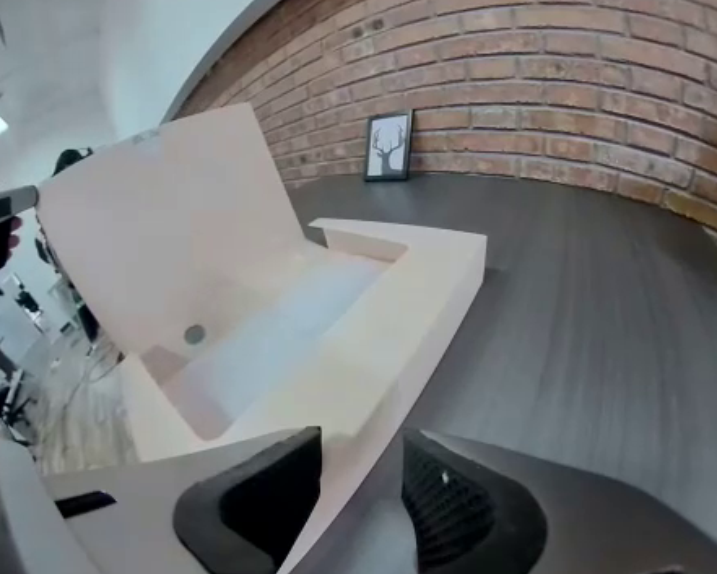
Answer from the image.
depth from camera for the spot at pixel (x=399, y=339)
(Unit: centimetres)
About 14.3 centimetres.
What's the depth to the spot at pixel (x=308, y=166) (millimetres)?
I'd say 966 millimetres.
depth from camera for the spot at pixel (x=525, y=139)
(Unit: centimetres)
46.9 centimetres, roughly.
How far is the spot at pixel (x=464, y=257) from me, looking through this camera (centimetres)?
19.8 centimetres, roughly.
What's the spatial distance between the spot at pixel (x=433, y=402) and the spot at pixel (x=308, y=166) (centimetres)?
Roughly 103.1 centimetres.
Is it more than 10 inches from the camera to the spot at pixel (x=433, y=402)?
No
